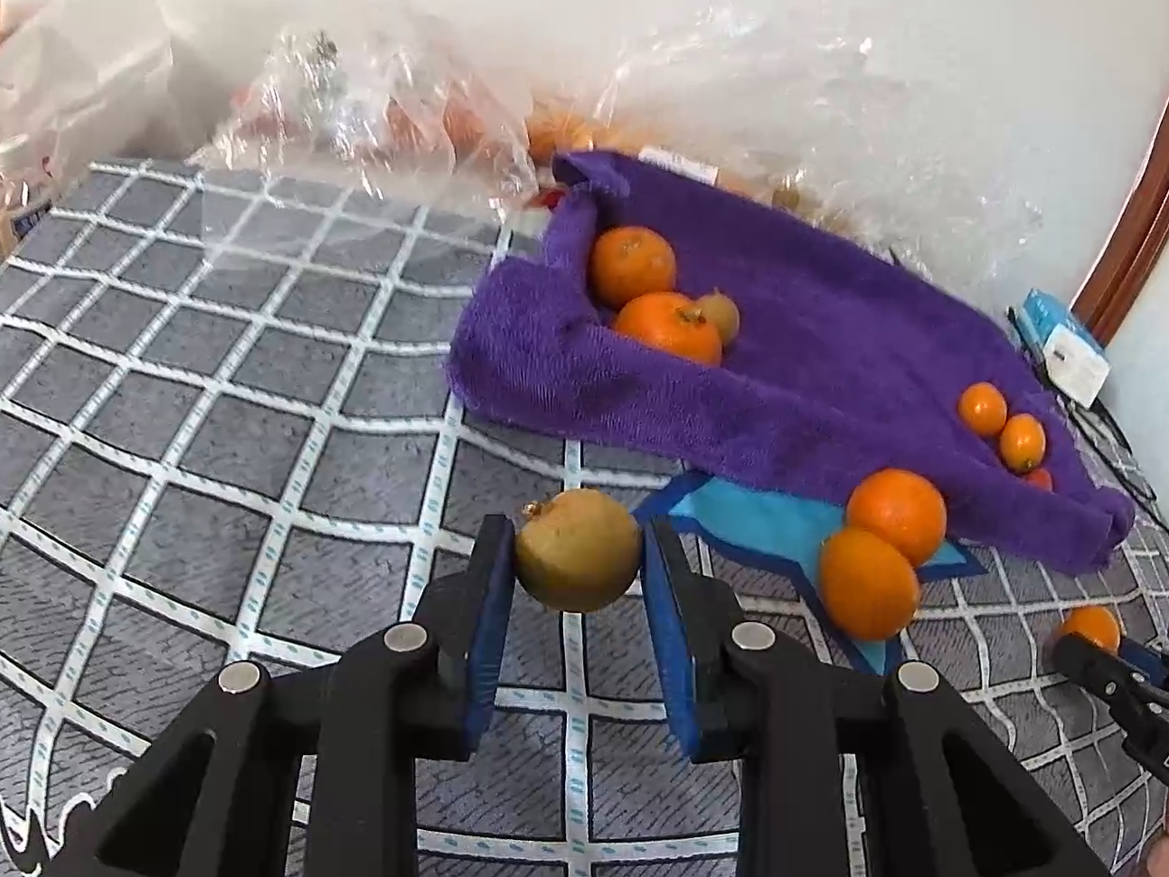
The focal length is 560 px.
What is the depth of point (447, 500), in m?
0.15
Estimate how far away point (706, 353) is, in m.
0.19
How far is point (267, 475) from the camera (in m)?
0.14
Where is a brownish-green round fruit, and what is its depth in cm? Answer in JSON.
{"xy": [577, 543], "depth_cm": 10.3}
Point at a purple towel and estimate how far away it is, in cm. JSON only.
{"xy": [843, 376], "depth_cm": 26.5}
